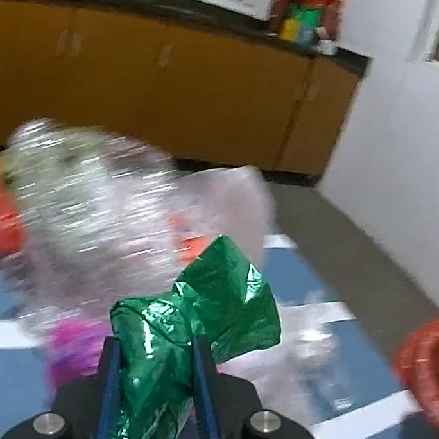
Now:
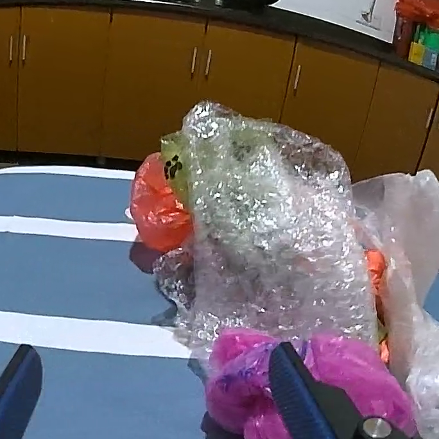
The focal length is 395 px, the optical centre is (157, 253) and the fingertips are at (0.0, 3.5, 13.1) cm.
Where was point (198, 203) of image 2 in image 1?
[31, 212]
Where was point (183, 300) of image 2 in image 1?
[27, 296]
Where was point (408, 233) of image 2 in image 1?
[227, 222]
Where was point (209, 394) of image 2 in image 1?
[47, 377]
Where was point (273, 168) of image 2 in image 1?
[97, 173]
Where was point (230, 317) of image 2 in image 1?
[65, 309]
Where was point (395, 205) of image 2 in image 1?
[217, 198]
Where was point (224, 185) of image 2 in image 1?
[53, 194]
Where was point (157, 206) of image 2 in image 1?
out of view
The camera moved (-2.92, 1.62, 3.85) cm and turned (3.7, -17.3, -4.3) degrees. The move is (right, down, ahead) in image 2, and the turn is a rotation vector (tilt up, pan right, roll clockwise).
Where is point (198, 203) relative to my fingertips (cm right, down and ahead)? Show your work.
Match in image 1: (31, 212)
Lens distortion: too large to triangulate
Depth ~ 23.3 cm
Right of the camera = (x - centre x) * depth / focal length = (198 - 157) * 23.3 / 395 = 2.4 cm
Down from the camera = (y - centre y) * depth / focal length = (203 - 253) * 23.3 / 395 = -2.9 cm
From the fingertips = (right, down, depth) - fingertips = (2.4, -2.9, 23.3) - (0.0, 3.5, 13.1) = (2.4, -6.4, 10.2) cm
Would closing now pinch that exact spot? no
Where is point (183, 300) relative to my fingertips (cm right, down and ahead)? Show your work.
Match in image 1: (27, 296)
Lens distortion: too large to triangulate
Depth ~ 25.7 cm
Right of the camera = (x - centre x) * depth / focal length = (183 - 157) * 25.7 / 395 = 1.7 cm
Down from the camera = (y - centre y) * depth / focal length = (300 - 253) * 25.7 / 395 = 3.1 cm
From the fingertips = (right, down, depth) - fingertips = (1.7, 3.1, 25.7) - (0.0, 3.5, 13.1) = (1.7, -0.4, 12.6) cm
Would closing now pinch that exact spot? no
